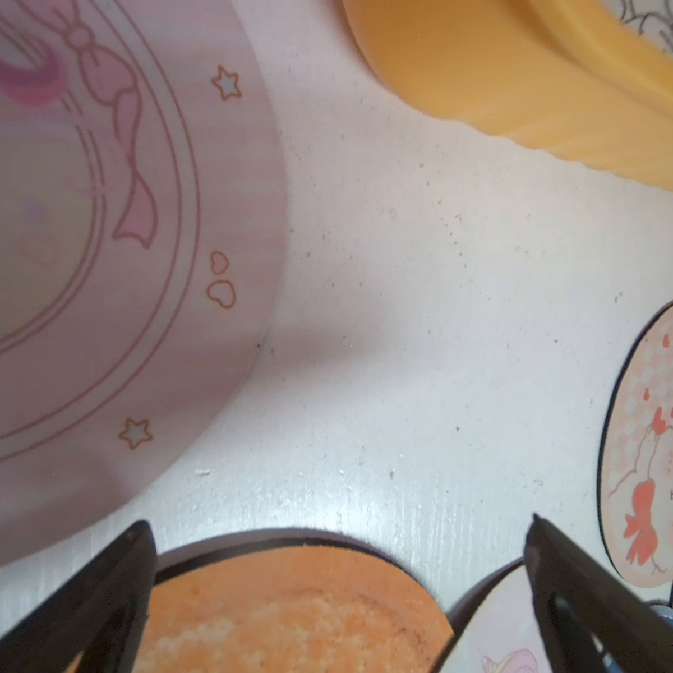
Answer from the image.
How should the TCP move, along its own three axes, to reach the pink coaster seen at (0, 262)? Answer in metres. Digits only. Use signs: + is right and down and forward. [-0.080, -0.061, 0.025]
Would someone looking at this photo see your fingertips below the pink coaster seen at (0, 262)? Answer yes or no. yes
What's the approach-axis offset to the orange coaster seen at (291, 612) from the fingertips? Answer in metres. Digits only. 0.011
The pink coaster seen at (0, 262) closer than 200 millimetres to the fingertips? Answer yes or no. yes
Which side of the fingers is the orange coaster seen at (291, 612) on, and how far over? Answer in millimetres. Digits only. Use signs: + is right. -14
